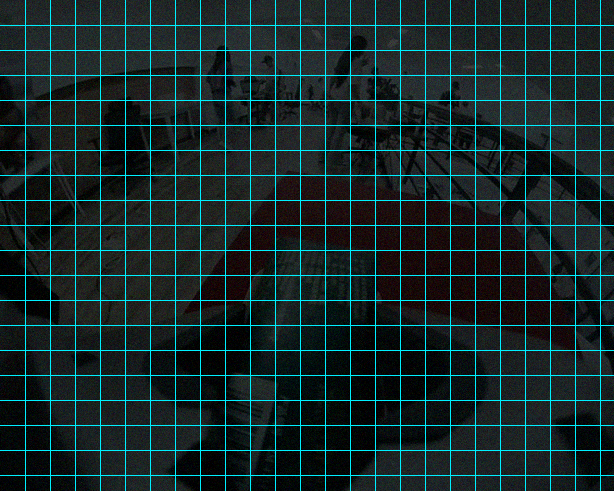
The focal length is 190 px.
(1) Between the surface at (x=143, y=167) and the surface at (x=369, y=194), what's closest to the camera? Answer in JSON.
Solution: {"estimate": "surface at (x=369, y=194)"}
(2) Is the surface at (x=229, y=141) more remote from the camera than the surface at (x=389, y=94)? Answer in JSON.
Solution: {"estimate": true}
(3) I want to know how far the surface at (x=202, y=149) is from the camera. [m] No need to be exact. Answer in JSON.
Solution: {"estimate_m": 2.9}
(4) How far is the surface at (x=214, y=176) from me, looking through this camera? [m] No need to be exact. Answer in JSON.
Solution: {"estimate_m": 2.2}
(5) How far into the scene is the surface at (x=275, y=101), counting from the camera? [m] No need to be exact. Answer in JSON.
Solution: {"estimate_m": 3.9}
